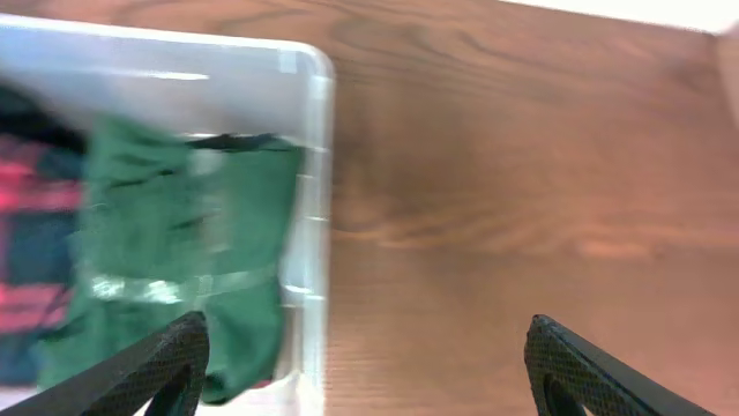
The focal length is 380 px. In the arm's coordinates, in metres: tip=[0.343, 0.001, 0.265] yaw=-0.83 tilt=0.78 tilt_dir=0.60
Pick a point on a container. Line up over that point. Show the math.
Container: pixel (199, 84)
Going straight down, the gripper lands at: (326, 339)
Error right in the picture: about -0.121 m
Error up in the picture: about 0.203 m
Picture right, in the arm's axes = (cos(yaw), sin(yaw)) = (cos(-0.83), sin(-0.83)) = (0.675, -0.738)
Picture up, in the arm's axes = (-sin(yaw), cos(yaw)) = (0.738, 0.675)
Move = error right * picture right + error up * picture up = -0.121 * (0.675, -0.738) + 0.203 * (0.738, 0.675) = (0.068, 0.226) m
Goal = tip + move = (0.343, 0.001) + (0.068, 0.226) = (0.411, 0.227) m
Length of the move = sqrt(0.068^2 + 0.226^2) = 0.236 m
Lined up already (within 0.02 m)? 0.236 >= 0.02, so no
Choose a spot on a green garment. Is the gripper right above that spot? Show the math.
Green garment: pixel (178, 255)
Going straight down, the gripper lands at: (326, 339)
Error right in the picture: about -0.093 m
Error up in the picture: about 0.045 m
Picture right, in the arm's axes = (cos(yaw), sin(yaw)) = (cos(-0.83), sin(-0.83)) = (0.675, -0.738)
Picture up, in the arm's axes = (-sin(yaw), cos(yaw)) = (0.738, 0.675)
Move = error right * picture right + error up * picture up = -0.093 * (0.675, -0.738) + 0.045 * (0.738, 0.675) = (-0.030, 0.099) m
Goal = tip + move = (0.343, 0.001) + (-0.030, 0.099) = (0.313, 0.100) m
Length of the move = sqrt((-0.030)^2 + 0.099^2) = 0.103 m
Lined up (within 0.02 m)? 0.103 >= 0.02, so no
